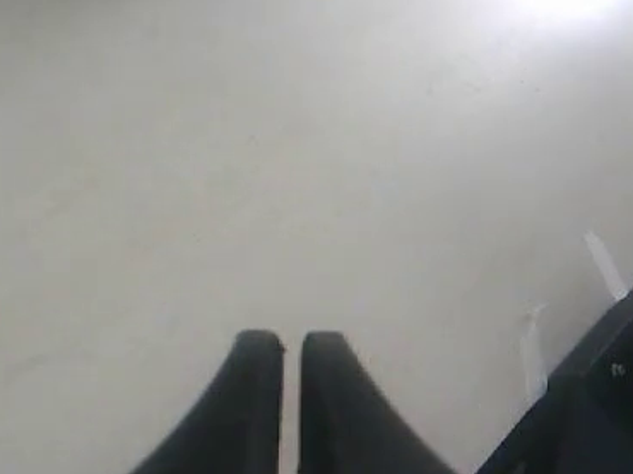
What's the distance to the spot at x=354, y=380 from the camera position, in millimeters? about 103 millimeters
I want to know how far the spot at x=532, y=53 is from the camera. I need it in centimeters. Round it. about 62 centimeters
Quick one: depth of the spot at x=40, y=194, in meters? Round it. about 0.37 meters
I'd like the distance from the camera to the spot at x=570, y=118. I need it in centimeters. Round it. about 63 centimeters
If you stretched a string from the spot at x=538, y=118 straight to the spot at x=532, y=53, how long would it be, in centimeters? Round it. about 5 centimeters
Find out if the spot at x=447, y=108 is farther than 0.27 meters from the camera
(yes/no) yes
